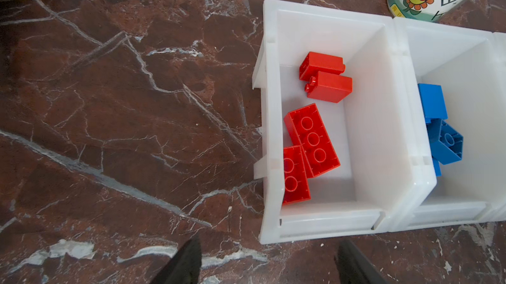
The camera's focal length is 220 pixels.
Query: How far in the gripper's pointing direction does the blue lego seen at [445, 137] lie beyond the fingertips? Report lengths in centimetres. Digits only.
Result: 13.8
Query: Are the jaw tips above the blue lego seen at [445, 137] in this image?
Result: no
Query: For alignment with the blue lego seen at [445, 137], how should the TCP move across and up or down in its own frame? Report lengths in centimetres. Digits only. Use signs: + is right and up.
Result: 19.1, -2.3
